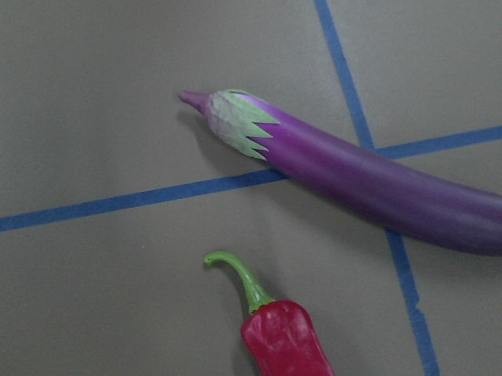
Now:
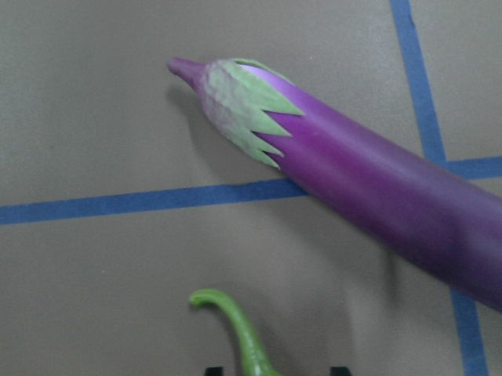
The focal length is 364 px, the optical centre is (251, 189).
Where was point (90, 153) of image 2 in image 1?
[124, 163]
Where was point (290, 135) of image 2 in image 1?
[272, 137]
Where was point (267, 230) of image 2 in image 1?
[260, 206]
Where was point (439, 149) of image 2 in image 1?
[369, 141]
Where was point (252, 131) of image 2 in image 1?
[246, 136]
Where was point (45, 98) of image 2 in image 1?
[83, 125]
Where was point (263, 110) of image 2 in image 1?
[253, 122]
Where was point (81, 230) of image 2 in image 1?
[123, 219]
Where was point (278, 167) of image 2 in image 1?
[265, 159]
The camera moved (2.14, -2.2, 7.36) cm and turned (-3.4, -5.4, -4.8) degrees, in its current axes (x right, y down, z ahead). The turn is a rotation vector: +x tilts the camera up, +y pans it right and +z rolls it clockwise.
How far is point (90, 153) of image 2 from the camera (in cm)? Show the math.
Match in image 1: (124, 163)
Lens distortion: small
Without the rotation = (124, 163) rotated by (3.4, 5.4, 4.8) degrees = (164, 133)
Disparity in x = 164 - 90 = 74 px
Pixels from centre = 164 - 251 = -87 px
Depth = (focal length * move right - pixels from centre * move ahead) / disparity = (364 * 2.14 - (-87) * 7.36) / 74 = (778.96 - (-640.32)) / 74 = 1419.28 / 74 = 19.2 cm
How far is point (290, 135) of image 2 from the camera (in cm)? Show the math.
Match in image 1: (272, 137)
Lens distortion: small
Without the rotation = (272, 137) rotated by (3.4, 5.4, 4.8) degrees = (312, 118)
Disparity in x = 312 - 290 = 22 px
Pixels from centre = 312 - 251 = 61 px
Depth = (focal length * move right - pixels from centre * move ahead) / disparity = (364 * 2.14 - 61 * 7.36) / 22 = (778.96 - 448.96) / 22 = 330 / 22 = 15.0 cm
